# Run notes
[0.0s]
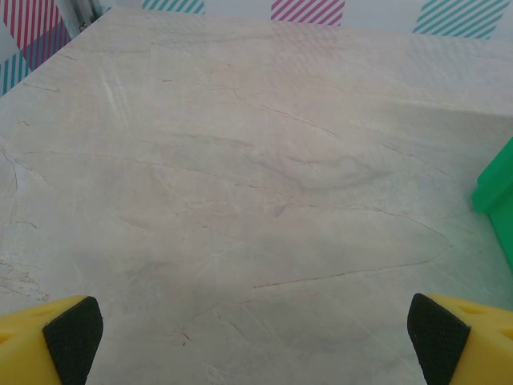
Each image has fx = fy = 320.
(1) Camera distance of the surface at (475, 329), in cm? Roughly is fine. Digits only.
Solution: 7
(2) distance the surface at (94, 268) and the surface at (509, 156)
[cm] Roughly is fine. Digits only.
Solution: 24
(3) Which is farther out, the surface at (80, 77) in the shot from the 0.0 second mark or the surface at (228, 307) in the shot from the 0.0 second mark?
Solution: surface at (80, 77) in the shot from the 0.0 second mark
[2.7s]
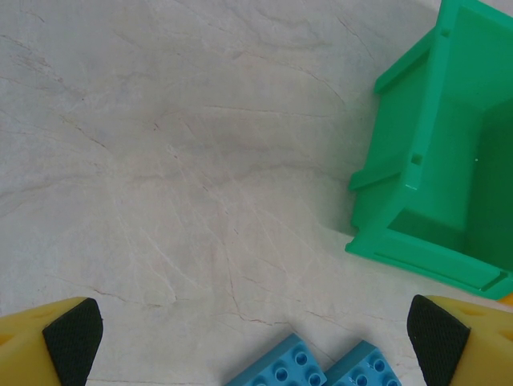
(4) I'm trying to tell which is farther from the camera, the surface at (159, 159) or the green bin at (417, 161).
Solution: surface at (159, 159)
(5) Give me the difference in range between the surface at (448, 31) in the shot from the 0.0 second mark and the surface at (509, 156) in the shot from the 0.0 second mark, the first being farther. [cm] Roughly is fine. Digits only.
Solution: 18
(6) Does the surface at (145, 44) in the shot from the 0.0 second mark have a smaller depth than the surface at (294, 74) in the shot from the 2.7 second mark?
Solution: No.
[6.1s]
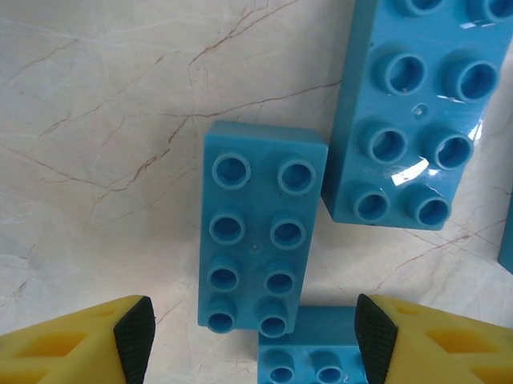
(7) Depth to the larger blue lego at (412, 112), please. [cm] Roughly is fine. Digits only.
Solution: 7
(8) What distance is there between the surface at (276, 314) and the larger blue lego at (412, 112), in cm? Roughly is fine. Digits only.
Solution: 7
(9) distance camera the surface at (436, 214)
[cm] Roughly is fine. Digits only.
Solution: 8
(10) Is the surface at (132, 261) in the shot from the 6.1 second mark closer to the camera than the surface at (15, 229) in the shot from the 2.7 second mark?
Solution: Yes.
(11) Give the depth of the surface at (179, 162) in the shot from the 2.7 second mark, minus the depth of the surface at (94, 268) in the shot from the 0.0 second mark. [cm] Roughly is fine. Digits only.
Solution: 6
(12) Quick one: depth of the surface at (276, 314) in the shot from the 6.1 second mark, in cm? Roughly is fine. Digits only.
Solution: 9
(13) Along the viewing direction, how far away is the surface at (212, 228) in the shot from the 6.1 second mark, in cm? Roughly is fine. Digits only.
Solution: 8
